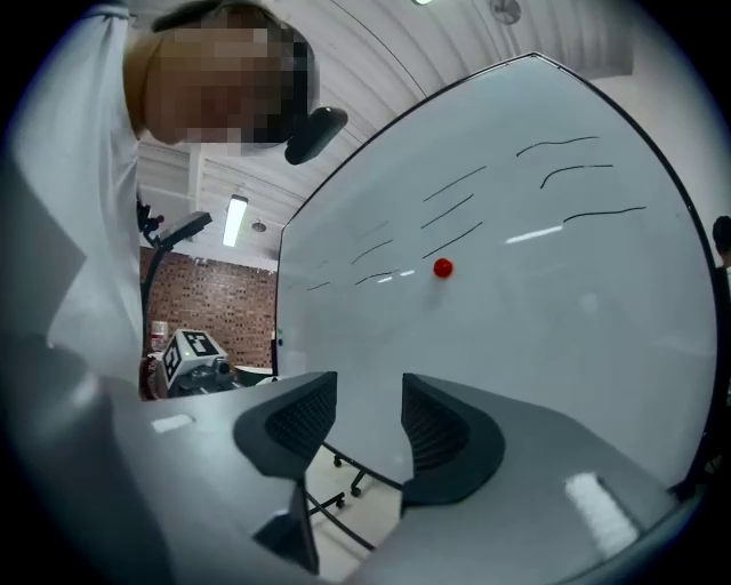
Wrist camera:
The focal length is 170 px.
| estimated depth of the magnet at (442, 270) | 0.27 m |
